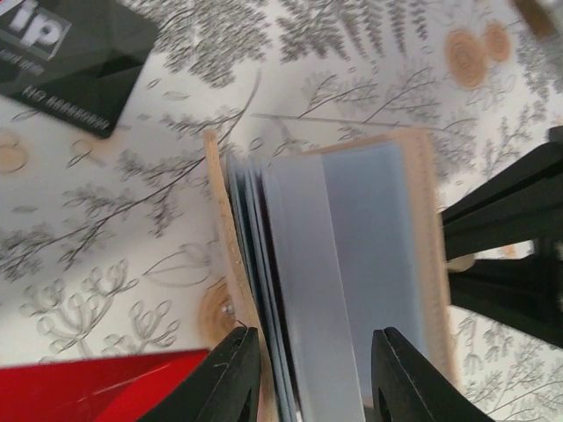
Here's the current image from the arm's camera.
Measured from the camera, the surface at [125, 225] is 5.9 inches away.
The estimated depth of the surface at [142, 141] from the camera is 6.1 inches.
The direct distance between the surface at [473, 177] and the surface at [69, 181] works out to 8.9 inches.
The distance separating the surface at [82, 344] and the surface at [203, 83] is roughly 4.4 inches.
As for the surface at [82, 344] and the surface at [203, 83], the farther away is the surface at [203, 83].
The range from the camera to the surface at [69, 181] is 5.7 inches.
